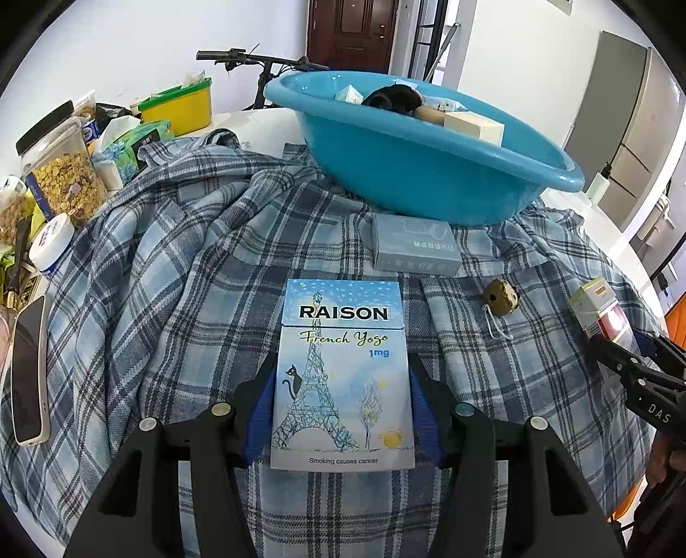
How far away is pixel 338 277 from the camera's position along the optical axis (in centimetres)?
18.2

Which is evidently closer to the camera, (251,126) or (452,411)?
(452,411)

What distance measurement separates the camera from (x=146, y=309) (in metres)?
0.13

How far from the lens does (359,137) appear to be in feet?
0.52

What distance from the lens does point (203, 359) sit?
13.6 cm

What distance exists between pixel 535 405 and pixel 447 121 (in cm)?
31.5

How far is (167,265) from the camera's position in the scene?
0.14 meters

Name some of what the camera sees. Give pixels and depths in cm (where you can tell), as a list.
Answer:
- red-and-white cigarette pack (600, 309)
- blue plaid shirt (180, 275): 14.2 cm
- pale blue Raison cigarette pack (343, 378): 10.2 cm
- grey box (416, 251): 17.7 cm
- white tabletop (257, 120): 37.8 cm
- small brown figurine (500, 297): 16.3 cm

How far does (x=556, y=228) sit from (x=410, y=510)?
328mm

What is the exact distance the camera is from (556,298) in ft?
0.61

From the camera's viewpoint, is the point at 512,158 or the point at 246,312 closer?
the point at 512,158

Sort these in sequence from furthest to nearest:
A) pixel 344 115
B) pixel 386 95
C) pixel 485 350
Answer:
pixel 386 95
pixel 485 350
pixel 344 115

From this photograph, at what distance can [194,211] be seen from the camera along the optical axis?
0.16m

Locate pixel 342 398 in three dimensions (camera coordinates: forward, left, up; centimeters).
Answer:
(9.7, 0.0, -4.2)

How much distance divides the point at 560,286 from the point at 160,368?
1.065ft

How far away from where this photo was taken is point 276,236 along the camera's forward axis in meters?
0.20

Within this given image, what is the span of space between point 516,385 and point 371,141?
19.1cm

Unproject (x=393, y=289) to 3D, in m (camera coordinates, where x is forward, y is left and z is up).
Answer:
(0.126, -0.025, 0.000)
